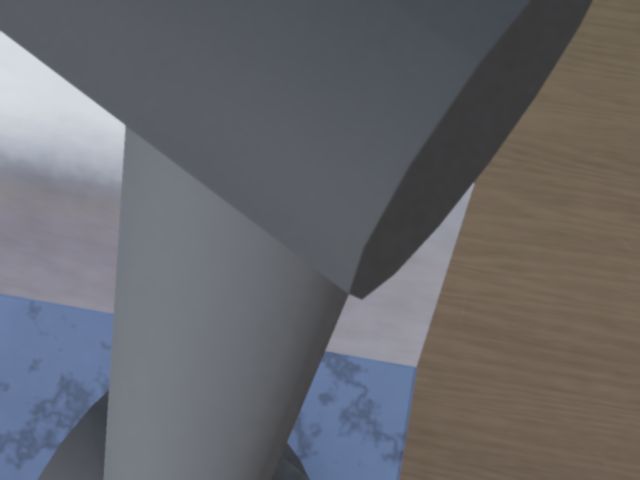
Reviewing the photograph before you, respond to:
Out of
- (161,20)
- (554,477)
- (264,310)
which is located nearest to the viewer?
(161,20)

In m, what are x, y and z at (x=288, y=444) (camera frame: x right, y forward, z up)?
(-0.019, 0.649, -0.120)

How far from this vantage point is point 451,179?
24.5 centimetres

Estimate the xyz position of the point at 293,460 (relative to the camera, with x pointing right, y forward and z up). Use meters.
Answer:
(-0.015, 0.643, -0.128)

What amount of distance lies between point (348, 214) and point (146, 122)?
0.170ft

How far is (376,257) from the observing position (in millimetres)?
226

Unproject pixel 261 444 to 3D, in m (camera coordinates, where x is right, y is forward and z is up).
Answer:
(-0.020, 0.386, -0.071)

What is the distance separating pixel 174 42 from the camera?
209mm

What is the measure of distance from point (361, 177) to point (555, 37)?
0.070 m

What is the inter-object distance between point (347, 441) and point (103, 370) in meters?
0.160

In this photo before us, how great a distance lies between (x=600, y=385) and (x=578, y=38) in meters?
0.451

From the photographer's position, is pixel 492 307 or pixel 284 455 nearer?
pixel 284 455

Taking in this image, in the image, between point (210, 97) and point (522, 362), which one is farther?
point (522, 362)

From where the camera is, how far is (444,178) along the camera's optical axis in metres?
0.236

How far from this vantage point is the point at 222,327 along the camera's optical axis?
30.2 cm

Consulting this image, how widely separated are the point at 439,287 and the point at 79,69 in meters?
0.572

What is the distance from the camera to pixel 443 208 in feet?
0.864

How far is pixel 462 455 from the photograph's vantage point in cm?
127.4

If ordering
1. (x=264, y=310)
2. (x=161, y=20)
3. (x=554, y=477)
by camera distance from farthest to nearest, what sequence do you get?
(x=554, y=477), (x=264, y=310), (x=161, y=20)

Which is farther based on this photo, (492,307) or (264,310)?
(492,307)

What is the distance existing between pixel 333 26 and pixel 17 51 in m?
0.363

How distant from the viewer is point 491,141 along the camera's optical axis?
26.0 cm

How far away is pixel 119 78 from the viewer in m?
0.223
